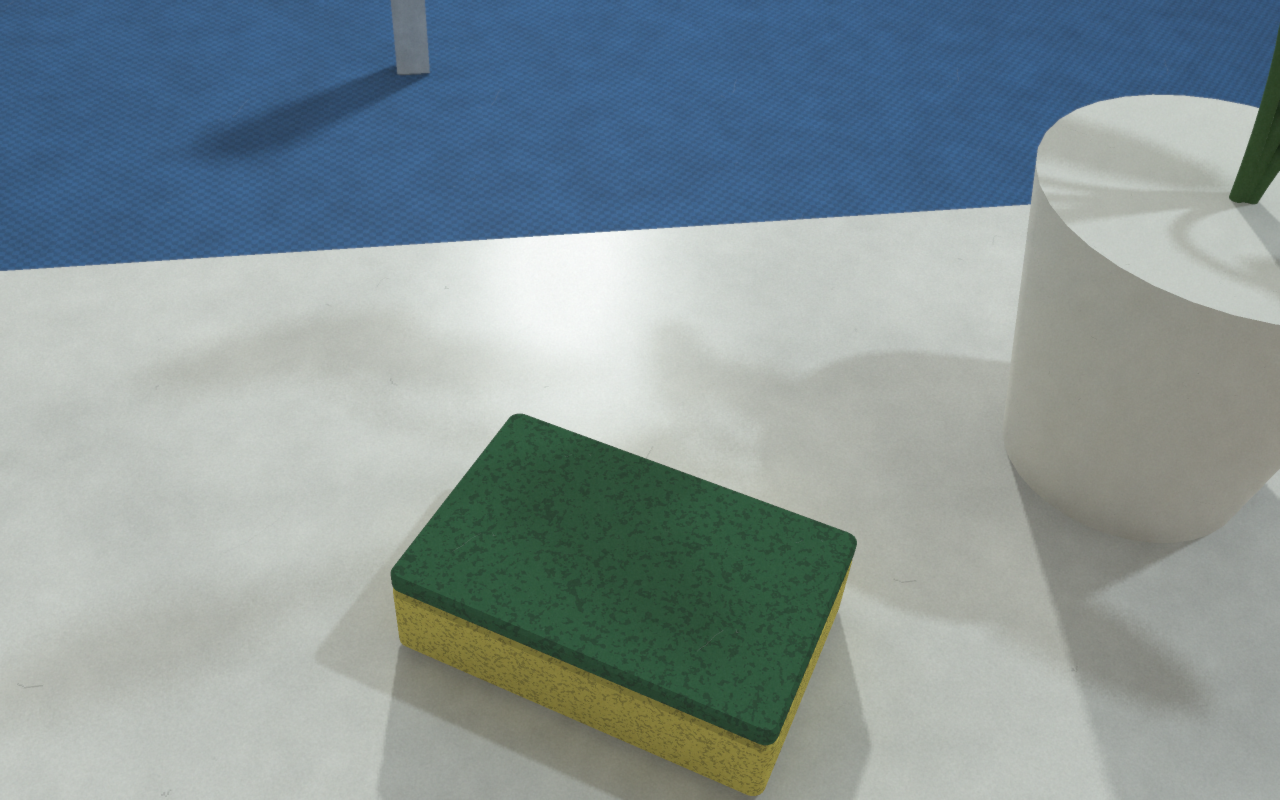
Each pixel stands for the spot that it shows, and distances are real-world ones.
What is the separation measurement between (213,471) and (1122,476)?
0.893ft

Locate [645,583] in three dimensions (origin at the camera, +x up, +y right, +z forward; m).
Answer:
(-0.047, 0.001, 0.311)

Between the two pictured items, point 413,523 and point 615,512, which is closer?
point 615,512

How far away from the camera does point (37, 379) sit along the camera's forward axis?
0.397 m

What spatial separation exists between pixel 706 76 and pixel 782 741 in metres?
1.688

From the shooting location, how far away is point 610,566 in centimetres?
31.5

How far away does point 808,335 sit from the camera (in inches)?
17.12

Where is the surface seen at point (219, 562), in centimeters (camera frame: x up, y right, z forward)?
(-4.7, -12.1, 34.7)

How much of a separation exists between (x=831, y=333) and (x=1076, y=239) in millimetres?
130

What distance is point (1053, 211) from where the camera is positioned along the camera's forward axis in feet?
1.060

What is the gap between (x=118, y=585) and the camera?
1.113ft

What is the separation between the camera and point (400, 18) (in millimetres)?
1770

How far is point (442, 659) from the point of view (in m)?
0.324

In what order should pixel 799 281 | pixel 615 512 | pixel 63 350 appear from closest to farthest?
pixel 615 512 < pixel 63 350 < pixel 799 281

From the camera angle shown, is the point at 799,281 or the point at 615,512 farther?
the point at 799,281

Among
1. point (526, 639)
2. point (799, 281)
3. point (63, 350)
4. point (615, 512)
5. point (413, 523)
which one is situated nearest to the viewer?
point (526, 639)

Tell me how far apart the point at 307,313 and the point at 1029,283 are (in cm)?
24.3

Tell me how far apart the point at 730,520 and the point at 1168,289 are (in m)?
0.125

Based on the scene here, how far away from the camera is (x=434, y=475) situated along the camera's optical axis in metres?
0.376

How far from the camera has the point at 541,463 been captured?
34.0 centimetres

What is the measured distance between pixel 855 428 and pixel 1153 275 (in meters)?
0.121

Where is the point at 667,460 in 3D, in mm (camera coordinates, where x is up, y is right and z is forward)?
(-19, 9, 386)

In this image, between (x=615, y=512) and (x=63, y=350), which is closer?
(x=615, y=512)
